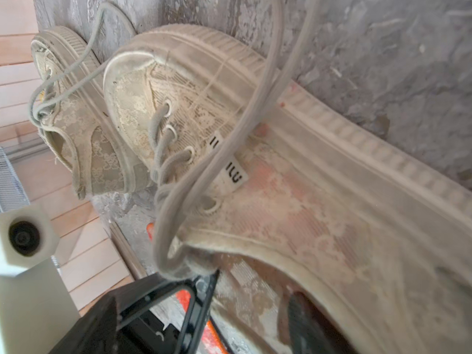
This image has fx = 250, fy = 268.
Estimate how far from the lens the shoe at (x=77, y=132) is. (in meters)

0.24 meters

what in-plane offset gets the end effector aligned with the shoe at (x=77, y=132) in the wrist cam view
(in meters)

left by 0.13 meters and up by 0.01 meters

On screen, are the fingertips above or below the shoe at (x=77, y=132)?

below

